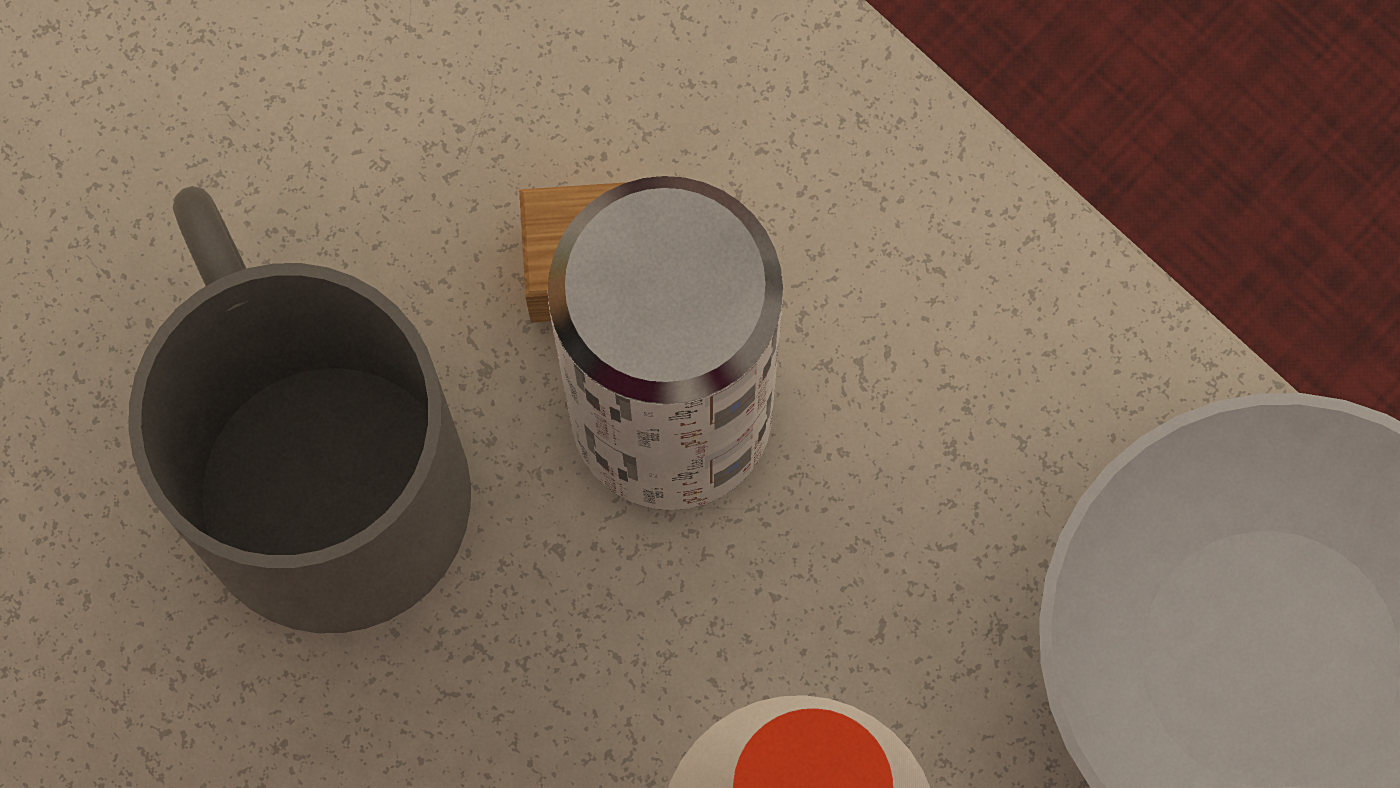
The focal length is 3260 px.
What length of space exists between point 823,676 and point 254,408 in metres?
0.17

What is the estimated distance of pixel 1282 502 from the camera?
2.780 ft

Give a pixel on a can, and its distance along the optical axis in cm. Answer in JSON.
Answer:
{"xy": [667, 339], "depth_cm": 72.8}

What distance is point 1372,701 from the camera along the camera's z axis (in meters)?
0.84

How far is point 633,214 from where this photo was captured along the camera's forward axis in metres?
0.73

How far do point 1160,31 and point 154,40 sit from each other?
31.90 inches

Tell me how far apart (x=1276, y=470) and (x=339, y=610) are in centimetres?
24.3

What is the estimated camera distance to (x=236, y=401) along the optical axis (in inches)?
33.53

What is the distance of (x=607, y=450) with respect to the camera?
2.628ft

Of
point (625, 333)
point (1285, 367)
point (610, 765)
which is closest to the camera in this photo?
point (625, 333)

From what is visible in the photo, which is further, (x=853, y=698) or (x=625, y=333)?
(x=853, y=698)

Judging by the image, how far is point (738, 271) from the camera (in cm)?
73.2

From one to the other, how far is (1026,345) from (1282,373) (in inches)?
28.39

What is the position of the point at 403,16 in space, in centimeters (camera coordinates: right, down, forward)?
(-8.1, -10.3, 88.7)

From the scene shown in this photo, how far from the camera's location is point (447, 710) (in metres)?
0.84

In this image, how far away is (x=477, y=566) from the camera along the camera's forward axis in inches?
33.58

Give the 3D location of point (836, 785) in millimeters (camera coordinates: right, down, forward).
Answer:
(25, 73, 609)

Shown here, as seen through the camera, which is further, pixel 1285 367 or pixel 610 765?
pixel 1285 367
